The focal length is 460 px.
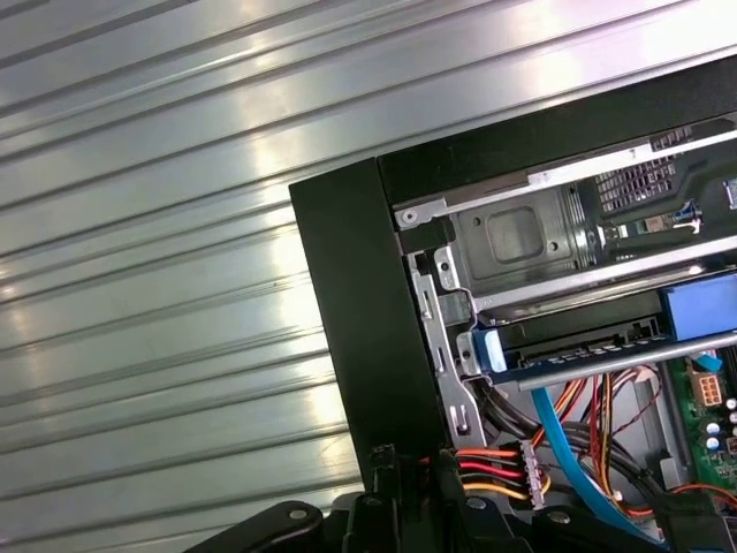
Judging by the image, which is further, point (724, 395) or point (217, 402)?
point (217, 402)

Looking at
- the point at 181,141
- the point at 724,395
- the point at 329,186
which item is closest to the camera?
the point at 329,186

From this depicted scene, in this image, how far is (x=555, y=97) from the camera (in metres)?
0.327

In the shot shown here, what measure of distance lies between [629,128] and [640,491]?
0.219m

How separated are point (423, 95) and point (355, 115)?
0.053 m

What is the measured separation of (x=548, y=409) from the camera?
8.76 inches

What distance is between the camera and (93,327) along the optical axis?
37.3 cm

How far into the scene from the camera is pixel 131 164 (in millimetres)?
365

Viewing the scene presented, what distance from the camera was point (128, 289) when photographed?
0.369 meters

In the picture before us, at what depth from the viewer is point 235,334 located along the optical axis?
0.359 meters

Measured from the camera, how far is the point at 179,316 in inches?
14.35

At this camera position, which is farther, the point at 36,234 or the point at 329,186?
the point at 36,234

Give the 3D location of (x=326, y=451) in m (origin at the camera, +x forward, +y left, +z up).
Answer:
(0.352, 0.032, -0.131)

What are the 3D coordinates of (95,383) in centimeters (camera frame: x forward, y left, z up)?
(37.5, 22.7, -8.4)

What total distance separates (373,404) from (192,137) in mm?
284

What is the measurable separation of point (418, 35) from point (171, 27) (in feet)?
0.642

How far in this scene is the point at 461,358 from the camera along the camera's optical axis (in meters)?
0.182

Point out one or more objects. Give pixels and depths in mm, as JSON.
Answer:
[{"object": "disk", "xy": [576, 342], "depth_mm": 182}, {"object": "pale connector", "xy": [530, 466], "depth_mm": 170}]
